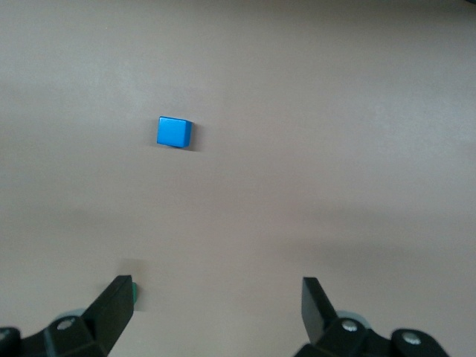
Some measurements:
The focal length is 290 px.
Question: How much should the claw move across and up or down to aim at the blue block near x=174, y=132?
[A] left by 0.104m, up by 0.104m [B] right by 0.104m, up by 0.104m [C] right by 0.104m, down by 0.104m [D] left by 0.104m, down by 0.104m
Answer: [A]

Question: The blue block near x=174, y=132: still ahead of the fingertips after they advance 0.8m in the direction they face?
[A] Yes [B] No
Answer: [B]

